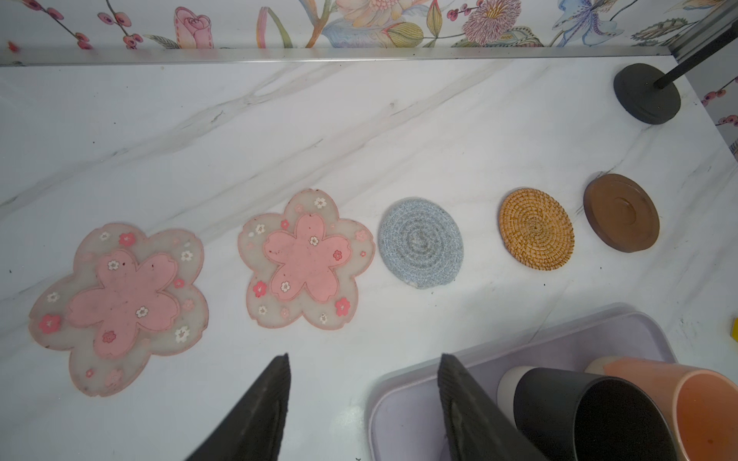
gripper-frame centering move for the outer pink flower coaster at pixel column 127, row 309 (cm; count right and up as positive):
(-23.7, -9.9)
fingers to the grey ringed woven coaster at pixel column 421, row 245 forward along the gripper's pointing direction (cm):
20.8
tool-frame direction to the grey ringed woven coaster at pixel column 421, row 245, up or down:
down
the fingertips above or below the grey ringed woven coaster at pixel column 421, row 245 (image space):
below
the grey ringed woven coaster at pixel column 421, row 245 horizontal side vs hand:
right
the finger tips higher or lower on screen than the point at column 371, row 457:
higher
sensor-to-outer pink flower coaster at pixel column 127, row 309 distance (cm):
25.7
